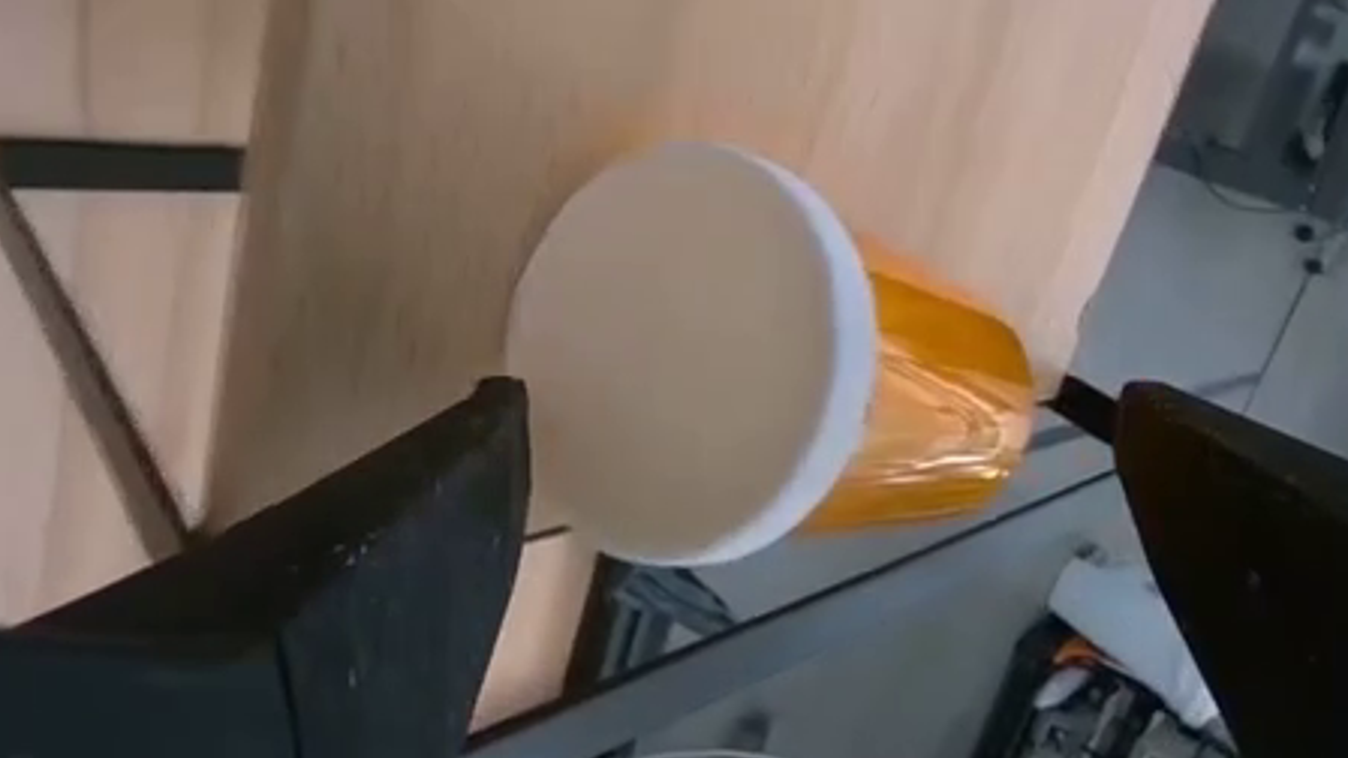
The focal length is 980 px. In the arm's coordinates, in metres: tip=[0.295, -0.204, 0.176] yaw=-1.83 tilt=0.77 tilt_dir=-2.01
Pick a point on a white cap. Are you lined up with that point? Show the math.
White cap: pixel (753, 392)
Where the gripper would land, going straight down: (249, 56)
Error right in the picture ~ -0.010 m (as if seen from straight overhead; perspective puts the point's pixel right of the landing spot)
Error up in the picture ~ 0.007 m (as if seen from straight overhead; perspective puts the point's pixel below the landing spot)
Picture right, in the arm's axes = (cos(yaw), sin(yaw)) = (cos(-1.83), sin(-1.83)) = (-0.256, -0.967)
Picture up, in the arm's axes = (-sin(yaw), cos(yaw)) = (0.967, -0.256)
Move = error right * picture right + error up * picture up = -0.010 * (-0.256, -0.967) + 0.007 * (0.967, -0.256) = (0.009, 0.008) m
Target = tip + move = (0.295, -0.204) + (0.009, 0.008) = (0.304, -0.196) m
Length of the move = sqrt(0.009**2 + 0.008**2) = 0.012 m
Lined up (within 0.02 m)? 0.012 < 0.02, so yes
